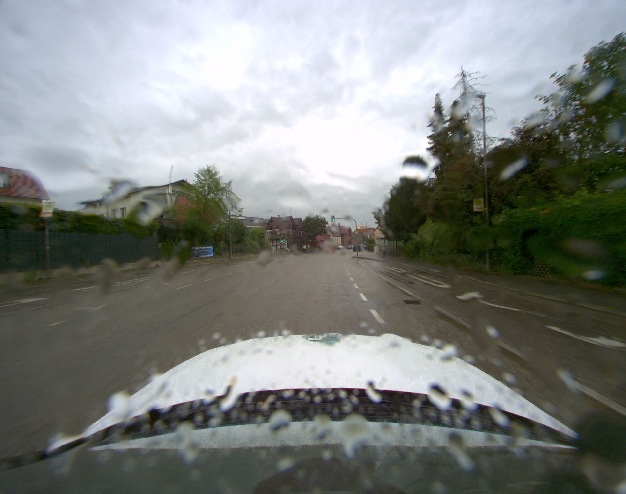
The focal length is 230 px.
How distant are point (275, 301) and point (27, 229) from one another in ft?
36.7

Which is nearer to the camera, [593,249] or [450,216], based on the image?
[593,249]

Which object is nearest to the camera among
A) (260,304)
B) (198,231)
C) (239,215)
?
(260,304)

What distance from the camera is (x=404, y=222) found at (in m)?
21.8

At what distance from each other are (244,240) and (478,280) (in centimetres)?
2655

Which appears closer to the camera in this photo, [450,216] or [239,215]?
[450,216]

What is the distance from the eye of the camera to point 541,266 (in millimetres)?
8523

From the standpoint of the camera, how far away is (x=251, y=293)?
7895 mm

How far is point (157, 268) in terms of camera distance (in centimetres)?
1482

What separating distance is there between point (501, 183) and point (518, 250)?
3.03 meters

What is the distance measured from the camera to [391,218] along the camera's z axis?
2181cm

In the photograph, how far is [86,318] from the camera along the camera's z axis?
17.2 feet

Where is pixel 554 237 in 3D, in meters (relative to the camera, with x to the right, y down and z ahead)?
(7.89, -0.30, 7.50)

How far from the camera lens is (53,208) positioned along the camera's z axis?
10.2m

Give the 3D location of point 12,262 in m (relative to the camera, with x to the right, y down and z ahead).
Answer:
(-11.47, 0.57, 9.19)

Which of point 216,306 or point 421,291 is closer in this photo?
point 216,306

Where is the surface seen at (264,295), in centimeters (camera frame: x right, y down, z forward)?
(-155, 154, 757)

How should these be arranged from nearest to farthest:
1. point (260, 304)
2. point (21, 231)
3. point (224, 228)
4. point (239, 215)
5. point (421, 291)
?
point (260, 304), point (421, 291), point (21, 231), point (224, 228), point (239, 215)

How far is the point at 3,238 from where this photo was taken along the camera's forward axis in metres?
8.94

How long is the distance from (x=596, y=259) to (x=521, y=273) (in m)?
2.81

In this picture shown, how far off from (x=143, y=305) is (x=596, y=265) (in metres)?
12.6

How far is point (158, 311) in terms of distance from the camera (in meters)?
5.73

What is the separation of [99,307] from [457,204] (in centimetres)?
1368
